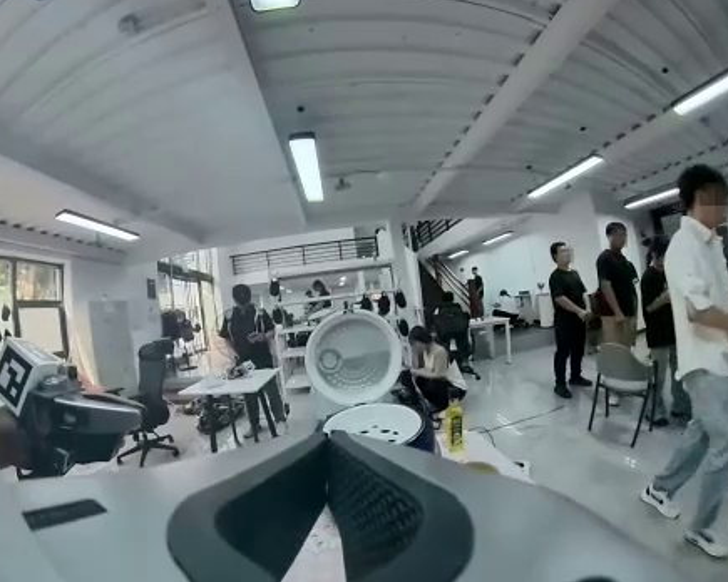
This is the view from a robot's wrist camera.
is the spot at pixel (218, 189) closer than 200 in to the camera Yep.
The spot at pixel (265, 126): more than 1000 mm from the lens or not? Yep.
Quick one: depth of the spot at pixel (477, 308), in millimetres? 4498 mm.
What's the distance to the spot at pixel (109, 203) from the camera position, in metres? 1.861 m.
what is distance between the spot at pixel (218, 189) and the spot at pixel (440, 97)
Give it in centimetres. 256.7 cm.
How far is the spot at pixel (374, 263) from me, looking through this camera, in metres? 4.093 m.
